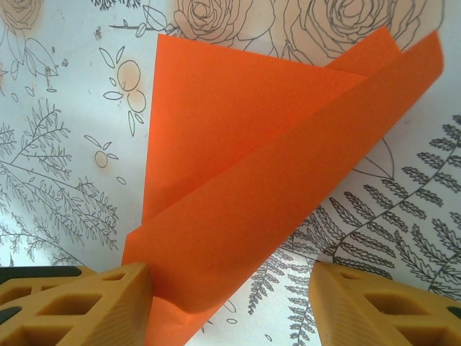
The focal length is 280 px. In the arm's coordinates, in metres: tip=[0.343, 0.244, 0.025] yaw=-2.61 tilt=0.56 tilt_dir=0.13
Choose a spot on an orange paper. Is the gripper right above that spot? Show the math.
Orange paper: at (255, 135)
Spot straight below the gripper: (233, 276)
Gap right in the image ≈ 0.004 m
Gap up in the image ≈ 0.045 m
Image right, in the arm's axes = (cos(yaw), sin(yaw)) = (cos(-2.61), sin(-2.61)) = (-0.862, -0.507)
Image up, in the arm's axes = (-sin(yaw), cos(yaw)) = (0.507, -0.862)
Move = gap right × image right + gap up × image up = 0.004 × (-0.862, -0.507) + 0.045 × (0.507, -0.862) = (0.019, -0.041) m
Goal = tip + move = (0.343, 0.244) + (0.019, -0.041) = (0.362, 0.203) m
Length of the move = √(0.019² + (-0.041)²) = 0.045 m
Lined up (within 0.02 m)? 0.045 ≥ 0.02, so no
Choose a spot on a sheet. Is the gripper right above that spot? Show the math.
Sheet: at (77, 61)
Spot straight below the gripper: (233, 276)
Gap right in the image ≈ -0.082 m
Gap up in the image ≈ 0.072 m
Image right, in the arm's axes = (cos(yaw), sin(yaw)) = (cos(-2.61), sin(-2.61)) = (-0.862, -0.507)
Image up, in the arm's axes = (-sin(yaw), cos(yaw)) = (0.507, -0.862)
Move = gap right × image right + gap up × image up = -0.082 × (-0.862, -0.507) + 0.072 × (0.507, -0.862) = (0.107, -0.020) m
Goal = tip + move = (0.343, 0.244) + (0.107, -0.020) = (0.450, 0.224) m
Length of the move = √(0.107² + (-0.020)²) = 0.109 m
Lined up (within 0.02 m)? 0.109 ≥ 0.02, so no
